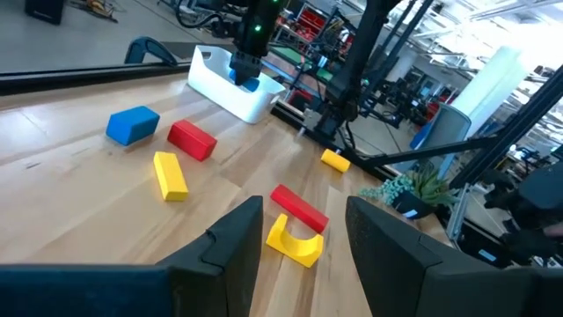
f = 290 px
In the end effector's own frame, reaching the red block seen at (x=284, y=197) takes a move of 9 mm left, 137 mm down and 278 mm forward.
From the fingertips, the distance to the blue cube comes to 313 mm.
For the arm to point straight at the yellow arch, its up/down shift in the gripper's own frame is 162 mm down.
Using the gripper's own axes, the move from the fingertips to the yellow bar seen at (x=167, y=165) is 150 mm left, 66 mm down and 221 mm forward.
